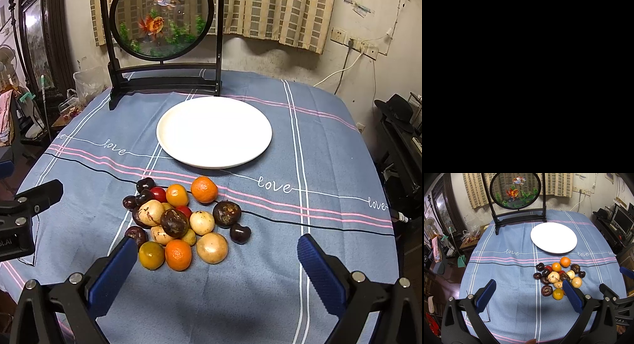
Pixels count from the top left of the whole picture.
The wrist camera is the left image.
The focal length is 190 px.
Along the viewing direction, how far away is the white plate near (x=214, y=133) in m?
0.439 m

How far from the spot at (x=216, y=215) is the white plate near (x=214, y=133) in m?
0.213 m

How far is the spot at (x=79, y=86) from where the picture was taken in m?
0.936 m

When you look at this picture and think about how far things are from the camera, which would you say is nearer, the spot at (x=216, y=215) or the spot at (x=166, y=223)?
the spot at (x=166, y=223)

